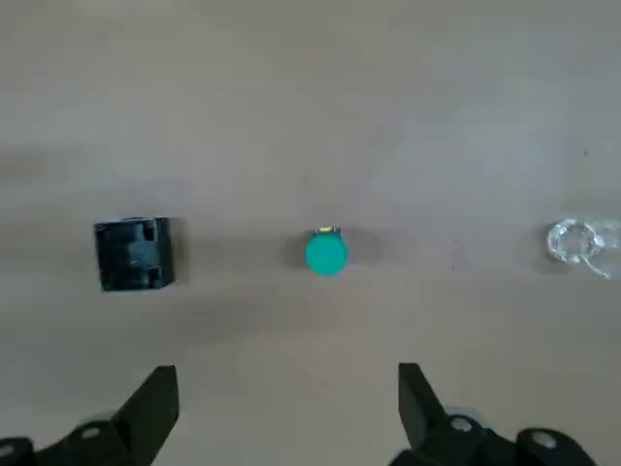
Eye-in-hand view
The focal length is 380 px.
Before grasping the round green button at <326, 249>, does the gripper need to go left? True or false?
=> false
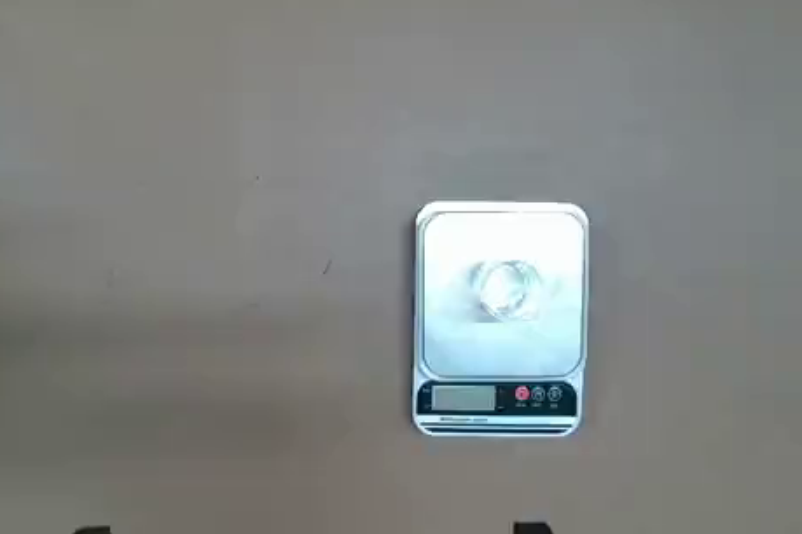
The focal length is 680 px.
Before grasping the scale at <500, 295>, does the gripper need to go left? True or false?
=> false
